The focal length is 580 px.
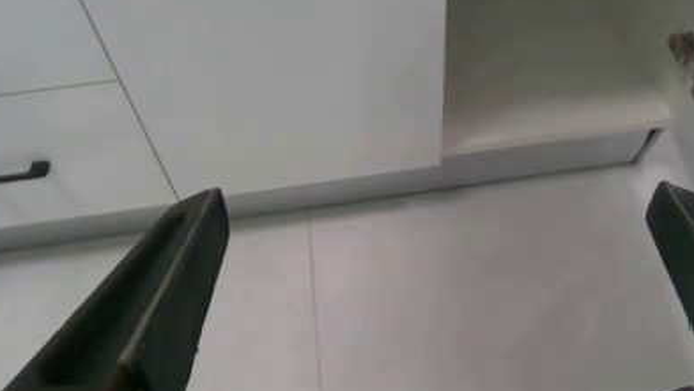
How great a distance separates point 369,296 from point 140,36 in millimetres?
441

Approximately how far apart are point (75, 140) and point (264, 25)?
0.284 meters

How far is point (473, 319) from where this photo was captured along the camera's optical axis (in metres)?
0.792

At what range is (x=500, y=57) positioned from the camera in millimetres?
982

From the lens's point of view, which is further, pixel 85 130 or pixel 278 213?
pixel 278 213

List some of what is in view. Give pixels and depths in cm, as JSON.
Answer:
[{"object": "pale floor", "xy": [436, 368], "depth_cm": 74.6}]

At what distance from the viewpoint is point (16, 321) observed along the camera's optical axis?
0.862 metres

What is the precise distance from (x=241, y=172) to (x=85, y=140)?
192mm

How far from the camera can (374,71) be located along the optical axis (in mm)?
723

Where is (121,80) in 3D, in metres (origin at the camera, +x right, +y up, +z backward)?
(-0.254, 0.129, -0.695)

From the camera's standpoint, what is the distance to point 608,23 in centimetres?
98.6

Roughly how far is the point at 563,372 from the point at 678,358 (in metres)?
0.157

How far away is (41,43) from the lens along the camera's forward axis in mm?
652

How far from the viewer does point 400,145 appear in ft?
2.678

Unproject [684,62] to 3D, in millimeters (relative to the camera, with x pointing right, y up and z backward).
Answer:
(480, 190, -805)

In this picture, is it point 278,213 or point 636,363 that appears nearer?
point 636,363

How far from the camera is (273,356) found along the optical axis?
78.2 centimetres
